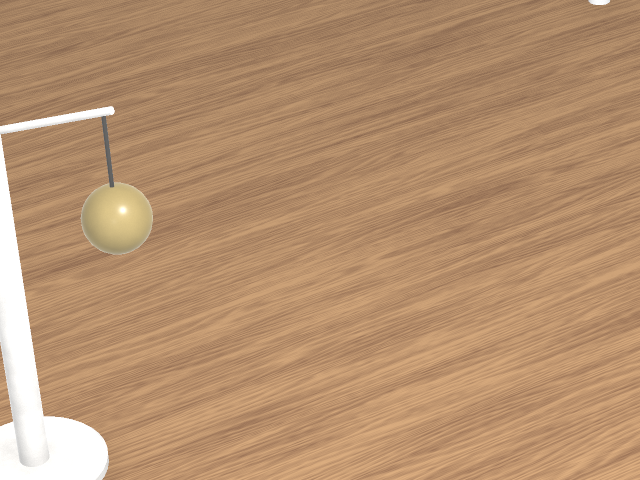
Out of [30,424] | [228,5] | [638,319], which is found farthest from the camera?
[228,5]

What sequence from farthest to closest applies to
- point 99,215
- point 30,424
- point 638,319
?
point 638,319 → point 30,424 → point 99,215

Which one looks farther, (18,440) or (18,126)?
(18,440)

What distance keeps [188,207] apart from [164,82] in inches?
12.40

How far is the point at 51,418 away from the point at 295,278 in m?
0.329

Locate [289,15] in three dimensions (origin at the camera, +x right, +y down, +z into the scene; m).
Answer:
(-0.040, -0.293, 2.538)

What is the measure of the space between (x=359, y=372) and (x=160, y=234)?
1.122 feet

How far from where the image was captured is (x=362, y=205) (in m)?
2.102

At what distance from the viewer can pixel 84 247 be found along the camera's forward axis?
205.6 centimetres

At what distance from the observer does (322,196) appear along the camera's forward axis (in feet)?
6.967

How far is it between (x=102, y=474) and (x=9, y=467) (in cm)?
8.3

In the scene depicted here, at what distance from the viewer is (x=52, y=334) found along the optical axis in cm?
191.5

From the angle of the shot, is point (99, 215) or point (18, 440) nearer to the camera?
point (99, 215)

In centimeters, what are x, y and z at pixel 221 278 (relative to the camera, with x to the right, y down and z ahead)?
(-10.1, 3.9, 198.9)

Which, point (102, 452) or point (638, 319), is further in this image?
point (638, 319)

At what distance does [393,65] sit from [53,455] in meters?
0.851

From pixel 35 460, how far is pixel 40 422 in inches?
1.48

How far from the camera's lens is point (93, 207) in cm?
151.4

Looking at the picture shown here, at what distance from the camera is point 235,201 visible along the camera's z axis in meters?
2.124

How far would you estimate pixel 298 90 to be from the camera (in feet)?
7.706

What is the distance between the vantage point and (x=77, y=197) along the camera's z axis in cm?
214.9

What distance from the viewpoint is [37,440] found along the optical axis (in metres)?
1.697

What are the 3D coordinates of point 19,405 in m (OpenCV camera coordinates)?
(-0.259, 0.143, 1.675)
